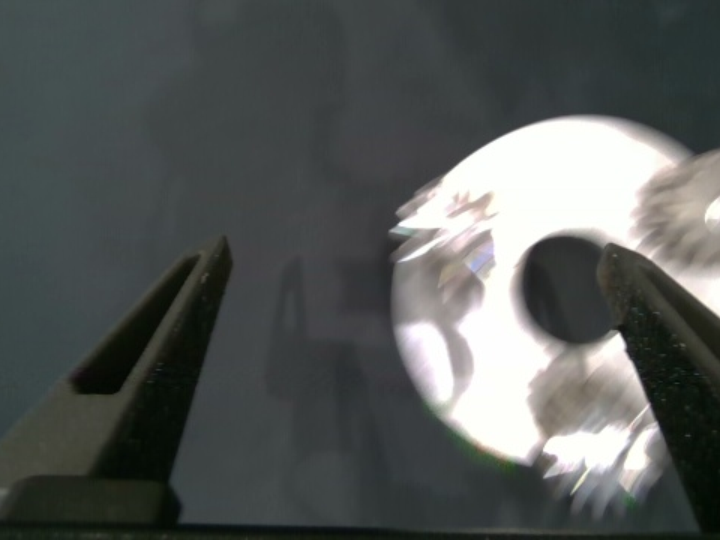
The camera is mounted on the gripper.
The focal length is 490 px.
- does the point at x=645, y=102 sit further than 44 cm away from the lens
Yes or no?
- No.
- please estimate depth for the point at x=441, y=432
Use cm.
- About 20.6 cm from the camera.
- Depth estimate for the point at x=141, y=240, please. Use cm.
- Around 21.0 cm.
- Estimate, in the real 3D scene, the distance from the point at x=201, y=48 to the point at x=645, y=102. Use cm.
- roughly 18.7 cm
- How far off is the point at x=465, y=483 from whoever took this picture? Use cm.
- About 20.6 cm from the camera.
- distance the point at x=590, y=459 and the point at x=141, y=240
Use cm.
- About 20.9 cm.
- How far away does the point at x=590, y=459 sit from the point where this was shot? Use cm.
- Roughly 19.7 cm.
